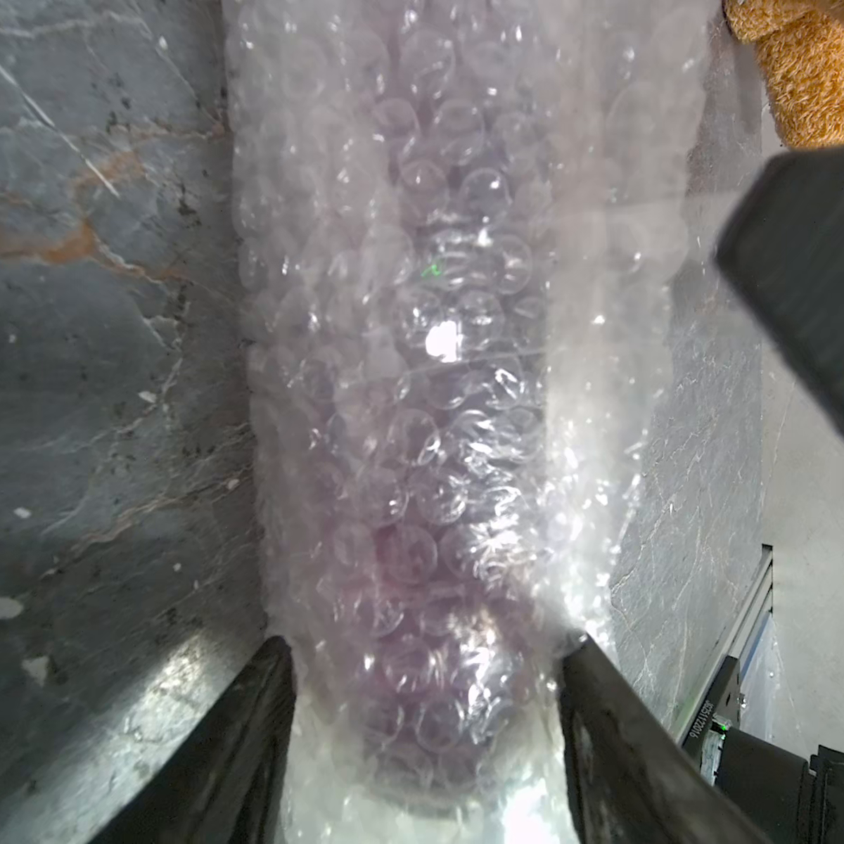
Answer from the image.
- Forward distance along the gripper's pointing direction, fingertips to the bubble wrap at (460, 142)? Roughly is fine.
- Approx. 2 cm
